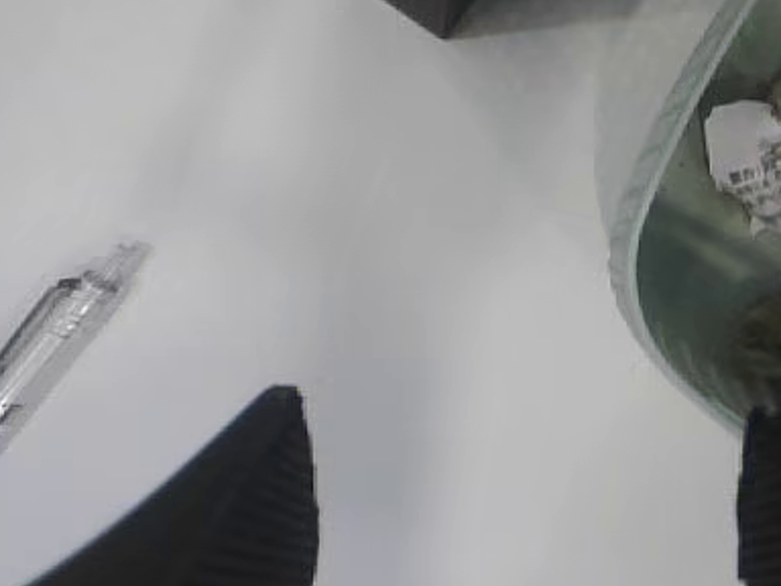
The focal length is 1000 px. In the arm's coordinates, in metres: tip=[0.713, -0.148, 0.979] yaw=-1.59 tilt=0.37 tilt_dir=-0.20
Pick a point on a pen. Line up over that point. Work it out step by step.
Pen: pixel (70, 312)
Going straight down, the gripper lands at: (468, 246)
Offset right in the image ~ -0.116 m
Offset up in the image ~ -0.017 m
Image right, in the arm's axes = (cos(yaw), sin(yaw)) = (cos(-1.59), sin(-1.59)) = (-0.019, -1.000)
Image up, in the arm's axes = (-sin(yaw), cos(yaw)) = (1.000, -0.019)
Move = offset right * image right + offset up * image up = -0.116 * (-0.019, -1.000) + (-0.017) * (1.000, -0.019) = (-0.015, 0.116) m
Goal = tip + move = (0.713, -0.148) + (-0.015, 0.116) = (0.698, -0.032) m
Length of the move = sqrt((-0.015)**2 + 0.116**2) = 0.117 m
Lined up before moving (within 0.02 m)? 0.117 >= 0.02, so no
